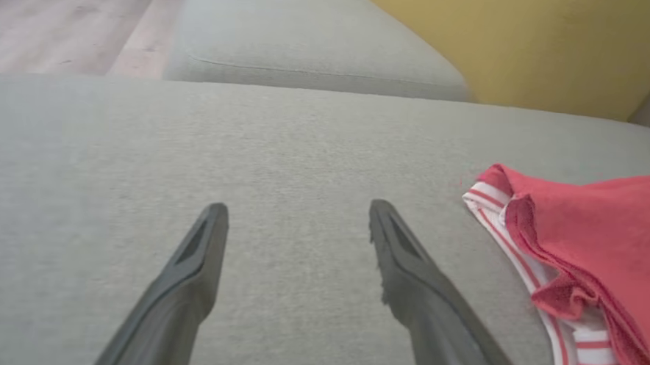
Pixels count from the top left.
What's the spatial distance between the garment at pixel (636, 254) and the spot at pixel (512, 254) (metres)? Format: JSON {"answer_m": 0.068}
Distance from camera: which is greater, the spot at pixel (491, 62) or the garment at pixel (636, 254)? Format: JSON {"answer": "spot at pixel (491, 62)"}
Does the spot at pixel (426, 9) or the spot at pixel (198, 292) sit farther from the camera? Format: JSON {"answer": "spot at pixel (426, 9)"}
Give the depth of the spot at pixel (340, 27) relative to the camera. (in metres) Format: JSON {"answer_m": 0.697}
